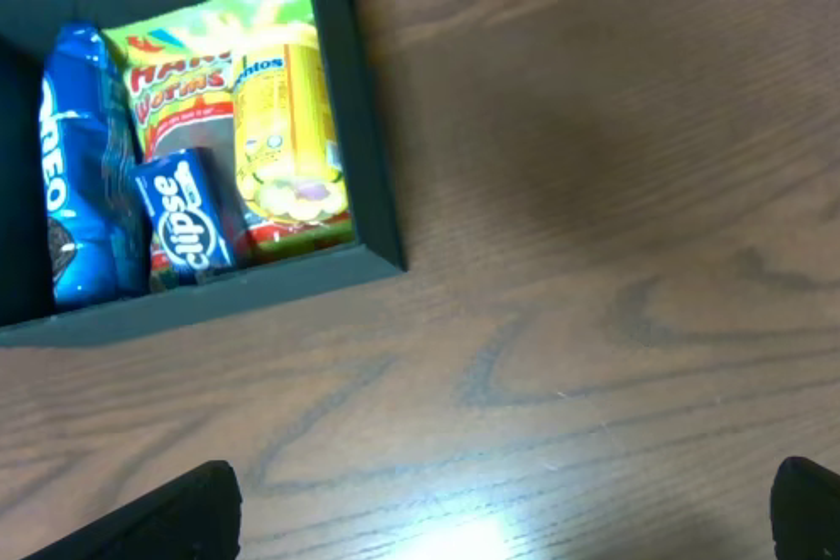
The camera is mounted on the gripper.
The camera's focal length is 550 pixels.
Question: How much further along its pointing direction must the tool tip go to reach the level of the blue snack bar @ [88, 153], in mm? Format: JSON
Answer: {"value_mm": 242}

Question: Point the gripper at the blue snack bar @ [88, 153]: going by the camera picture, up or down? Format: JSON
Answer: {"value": "up"}

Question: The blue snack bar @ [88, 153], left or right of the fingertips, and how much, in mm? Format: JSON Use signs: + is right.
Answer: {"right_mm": -235}

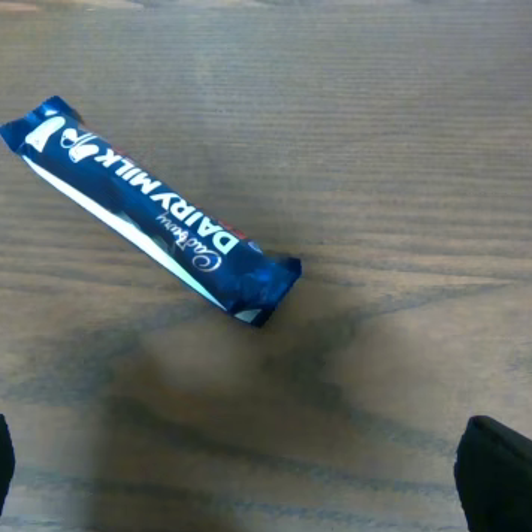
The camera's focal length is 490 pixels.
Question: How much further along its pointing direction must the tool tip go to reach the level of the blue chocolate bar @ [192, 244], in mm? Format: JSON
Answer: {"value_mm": 108}

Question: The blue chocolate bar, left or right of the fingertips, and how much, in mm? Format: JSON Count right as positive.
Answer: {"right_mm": -15}

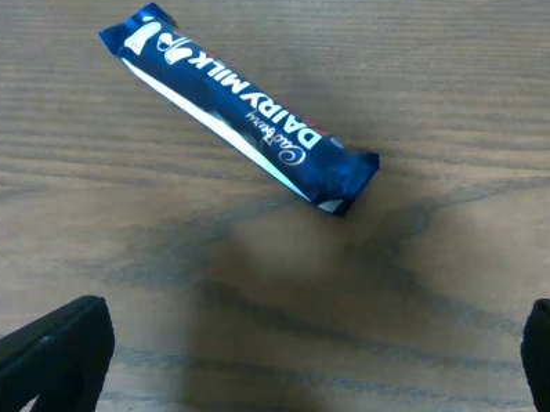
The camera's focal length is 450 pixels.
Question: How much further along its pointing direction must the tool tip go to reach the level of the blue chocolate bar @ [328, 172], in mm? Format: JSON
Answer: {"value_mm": 99}

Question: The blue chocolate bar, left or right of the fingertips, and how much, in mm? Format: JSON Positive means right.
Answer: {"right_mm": 7}

